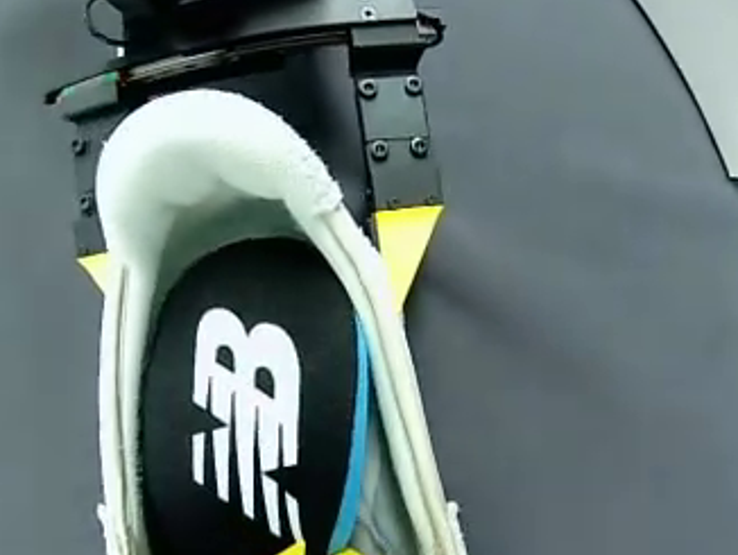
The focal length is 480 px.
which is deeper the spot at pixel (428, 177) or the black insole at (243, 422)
the spot at pixel (428, 177)

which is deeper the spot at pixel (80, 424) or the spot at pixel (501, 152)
the spot at pixel (501, 152)

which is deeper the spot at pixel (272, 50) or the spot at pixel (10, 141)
the spot at pixel (10, 141)

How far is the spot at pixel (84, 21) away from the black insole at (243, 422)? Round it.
12 inches

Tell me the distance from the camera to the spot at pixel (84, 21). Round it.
10 inches

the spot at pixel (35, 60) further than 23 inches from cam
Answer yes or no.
no

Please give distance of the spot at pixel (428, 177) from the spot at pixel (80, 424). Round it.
7 inches

